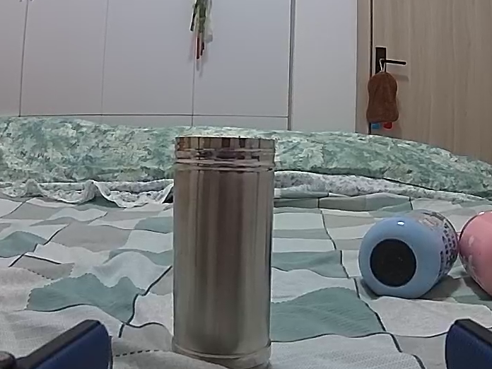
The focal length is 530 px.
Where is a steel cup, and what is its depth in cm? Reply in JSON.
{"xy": [220, 253], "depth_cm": 30.7}
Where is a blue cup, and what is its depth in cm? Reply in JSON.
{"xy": [406, 253], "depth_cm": 48.0}
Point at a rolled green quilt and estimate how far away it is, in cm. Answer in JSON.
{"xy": [141, 147], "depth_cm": 126.7}
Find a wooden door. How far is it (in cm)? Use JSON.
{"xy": [452, 20], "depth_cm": 237.5}
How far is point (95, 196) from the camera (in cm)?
107.5
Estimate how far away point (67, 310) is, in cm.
37.7
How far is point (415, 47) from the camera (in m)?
2.380
